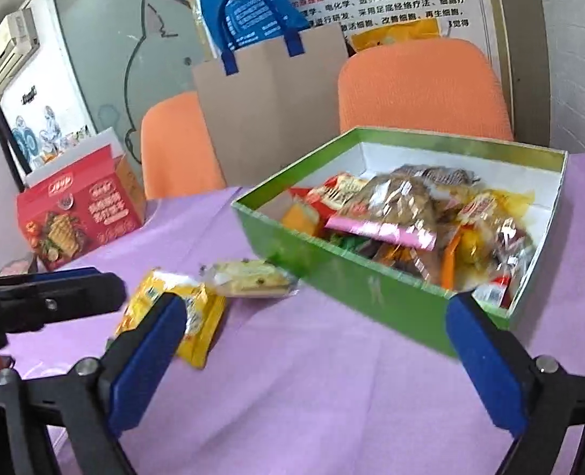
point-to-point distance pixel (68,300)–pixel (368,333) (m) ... 0.21
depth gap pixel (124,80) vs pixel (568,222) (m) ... 0.96
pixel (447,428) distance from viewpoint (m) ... 0.16
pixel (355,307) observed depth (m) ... 0.26
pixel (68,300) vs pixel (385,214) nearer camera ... pixel (68,300)
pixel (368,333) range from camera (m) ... 0.24
